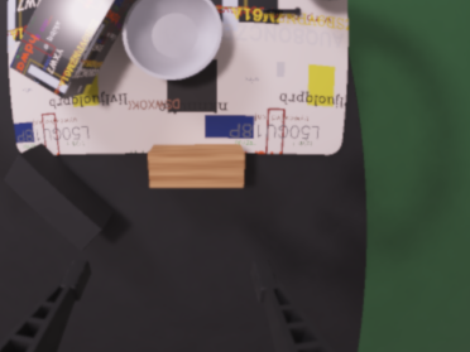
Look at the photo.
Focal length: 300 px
how far should the hand go to the side and up or down to be in front of the box at 76,23
Report lengths in centimeters.
left by 8.3 cm, then up by 12.0 cm
how far should the hand go to the side and up or down to be in front of the bolt
Report lengths in centimeters.
right by 9.5 cm, then up by 13.5 cm
Tell the distance of the fingers tips to the bowl at 172,32. Report lengths in centimeters.
22.0 cm
